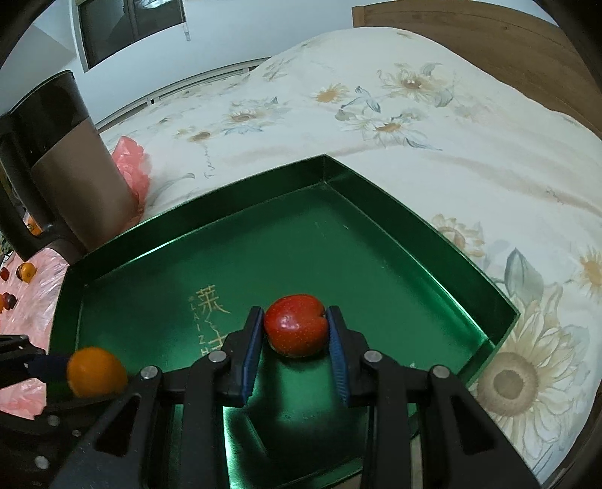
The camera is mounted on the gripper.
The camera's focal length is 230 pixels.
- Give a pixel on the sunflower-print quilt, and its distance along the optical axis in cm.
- (414, 124), 29.5 centimeters
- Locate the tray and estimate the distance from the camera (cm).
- (376, 263), 15.7 centimeters
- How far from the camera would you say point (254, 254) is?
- 17.6 centimeters.
